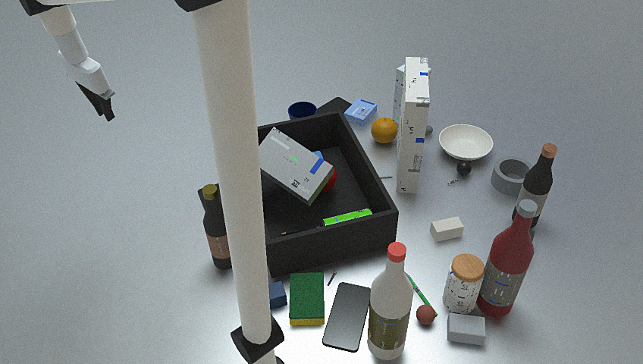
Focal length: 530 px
When the bottle @ (x=390, y=306) and the point at (x=356, y=48) are compared by distance to the camera, the closer is the bottle @ (x=390, y=306).
The segment joining the bowl @ (x=465, y=142) and the bottle @ (x=390, y=306) has a length of 743 mm.
The camera's distance to the bowl @ (x=465, y=142) comes out to 1515 mm.
The distance from the camera to the point at (x=27, y=42) is 1999 mm.
The z-distance from the camera to the point at (x=393, y=278) is 896 mm.
Looking through the camera, the point at (x=334, y=336) is about 1078 mm away.
